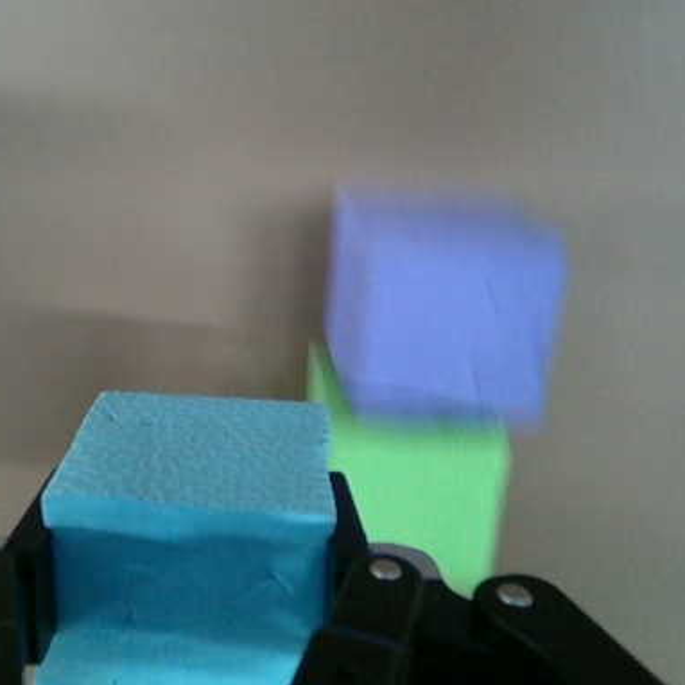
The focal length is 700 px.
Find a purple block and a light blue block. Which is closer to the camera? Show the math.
Purple block: at (445, 284), depth ≈ 19.4 cm
Light blue block: at (190, 508), depth ≈ 12.3 cm
Depths: 12.3 < 19.4
Closer to the camera: light blue block
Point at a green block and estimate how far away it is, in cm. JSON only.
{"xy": [429, 481], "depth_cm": 21.7}
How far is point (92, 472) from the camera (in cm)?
13.1
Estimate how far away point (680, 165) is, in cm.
24.9
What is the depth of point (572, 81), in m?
0.240
